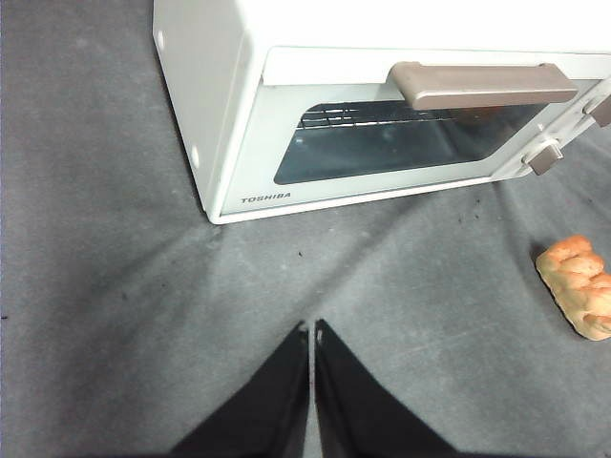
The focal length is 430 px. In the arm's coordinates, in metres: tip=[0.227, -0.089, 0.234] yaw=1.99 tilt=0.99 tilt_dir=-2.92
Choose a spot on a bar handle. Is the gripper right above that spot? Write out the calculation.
Bar handle: pixel (482, 86)
Spot straight below the gripper: (225, 447)
Error right in the picture ≈ 0.104 m
Error up in the picture ≈ 0.162 m
Picture right, in the arm's axes = (cos(yaw), sin(yaw)) = (cos(1.99), sin(1.99)) = (-0.407, 0.913)
Picture up, in the arm's axes = (-sin(yaw), cos(yaw)) = (-0.913, -0.407)
Move = error right · picture right + error up · picture up = 0.104 · (-0.407, 0.913) + 0.162 · (-0.913, -0.407) = (-0.190, 0.029) m
Goal = tip + move = (0.227, -0.089) + (-0.190, 0.029) = (0.037, -0.060) m
Length of the move = √((-0.190)² + 0.029²) = 0.192 m
Lined up (within 0.02 m)? 0.192 ≥ 0.02, so no
